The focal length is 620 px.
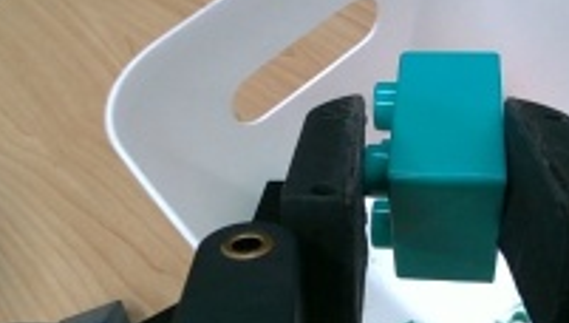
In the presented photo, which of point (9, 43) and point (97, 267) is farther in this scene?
point (9, 43)

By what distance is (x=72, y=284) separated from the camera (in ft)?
1.154

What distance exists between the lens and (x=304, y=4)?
0.816 feet

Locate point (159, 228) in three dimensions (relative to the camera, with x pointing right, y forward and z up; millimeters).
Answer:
(-67, 360, -37)

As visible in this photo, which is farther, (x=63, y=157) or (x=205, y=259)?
(x=63, y=157)

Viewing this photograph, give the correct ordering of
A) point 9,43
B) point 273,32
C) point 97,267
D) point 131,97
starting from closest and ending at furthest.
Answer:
point 131,97
point 273,32
point 97,267
point 9,43

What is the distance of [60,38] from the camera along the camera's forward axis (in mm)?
496

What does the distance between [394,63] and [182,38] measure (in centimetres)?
12.1

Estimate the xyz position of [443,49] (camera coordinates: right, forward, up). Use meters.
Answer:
(0.080, 0.301, 0.057)

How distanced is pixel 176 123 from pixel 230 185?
0.150 ft

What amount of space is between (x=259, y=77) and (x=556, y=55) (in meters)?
0.208

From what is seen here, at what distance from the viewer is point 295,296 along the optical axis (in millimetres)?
67

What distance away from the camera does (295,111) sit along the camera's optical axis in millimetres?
278

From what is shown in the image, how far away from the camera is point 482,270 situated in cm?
11.2

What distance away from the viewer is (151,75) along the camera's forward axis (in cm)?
22.0

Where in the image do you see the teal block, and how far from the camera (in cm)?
[443,162], 9.8 cm

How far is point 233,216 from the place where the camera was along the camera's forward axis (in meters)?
0.272

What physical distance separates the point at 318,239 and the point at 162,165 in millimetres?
156
